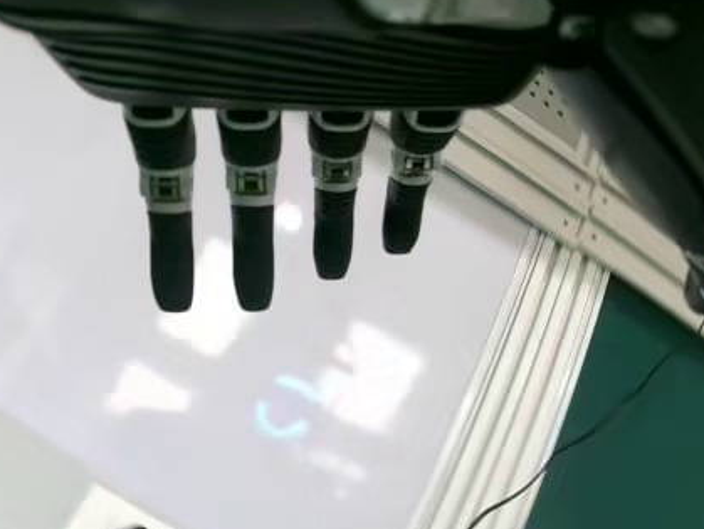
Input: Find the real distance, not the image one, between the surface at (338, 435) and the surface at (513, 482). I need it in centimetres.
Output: 20.0 centimeters
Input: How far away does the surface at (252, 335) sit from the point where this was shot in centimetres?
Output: 60.3 centimeters
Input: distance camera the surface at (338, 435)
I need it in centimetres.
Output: 60.6 centimeters
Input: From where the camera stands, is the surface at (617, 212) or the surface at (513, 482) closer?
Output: The surface at (513, 482)
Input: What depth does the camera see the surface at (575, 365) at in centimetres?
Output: 71.7 centimeters
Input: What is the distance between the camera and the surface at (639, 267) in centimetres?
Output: 76.4 centimeters
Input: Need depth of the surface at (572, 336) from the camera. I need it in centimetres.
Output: 72.7 centimeters
